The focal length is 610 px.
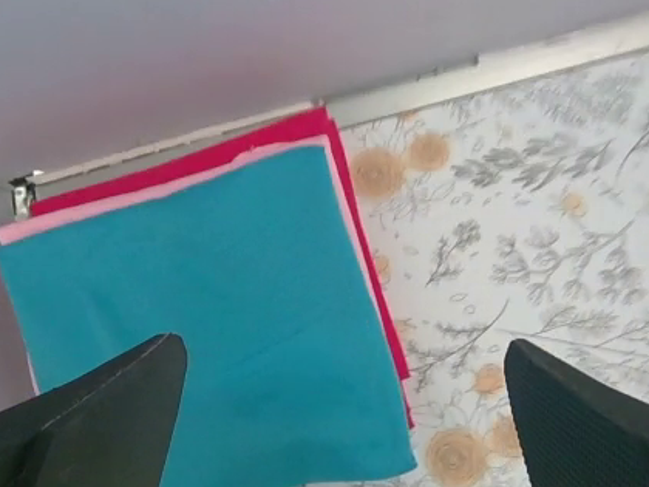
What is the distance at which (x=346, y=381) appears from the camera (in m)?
0.35

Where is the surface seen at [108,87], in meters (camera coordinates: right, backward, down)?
(-0.136, -0.394, -0.099)

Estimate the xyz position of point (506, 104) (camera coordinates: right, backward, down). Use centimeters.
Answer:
(12.9, -43.1, -9.8)

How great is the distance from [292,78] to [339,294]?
162 mm

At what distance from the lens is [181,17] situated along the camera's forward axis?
345 millimetres

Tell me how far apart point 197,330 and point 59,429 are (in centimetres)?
28.7

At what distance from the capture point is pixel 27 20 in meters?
0.32

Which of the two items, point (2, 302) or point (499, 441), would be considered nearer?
point (499, 441)

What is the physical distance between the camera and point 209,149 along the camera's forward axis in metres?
0.45

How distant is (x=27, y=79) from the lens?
1.202ft

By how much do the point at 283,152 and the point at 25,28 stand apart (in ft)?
0.52

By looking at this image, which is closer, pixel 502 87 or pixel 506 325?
pixel 506 325

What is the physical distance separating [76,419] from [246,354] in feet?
0.89

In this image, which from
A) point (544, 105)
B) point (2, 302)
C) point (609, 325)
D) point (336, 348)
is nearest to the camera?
point (336, 348)

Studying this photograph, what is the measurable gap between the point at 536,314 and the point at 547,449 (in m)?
0.30

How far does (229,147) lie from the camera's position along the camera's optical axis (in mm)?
441

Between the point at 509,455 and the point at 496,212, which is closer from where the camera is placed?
the point at 509,455

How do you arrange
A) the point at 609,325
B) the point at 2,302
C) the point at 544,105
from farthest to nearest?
the point at 2,302 → the point at 544,105 → the point at 609,325

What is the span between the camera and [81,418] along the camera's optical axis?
95 millimetres

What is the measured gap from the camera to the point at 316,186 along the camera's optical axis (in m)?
0.39

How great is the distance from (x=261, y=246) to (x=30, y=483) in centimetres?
29.9

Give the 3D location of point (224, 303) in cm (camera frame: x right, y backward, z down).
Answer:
(-6.1, -37.2, 3.7)

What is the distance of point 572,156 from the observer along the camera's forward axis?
0.41 m
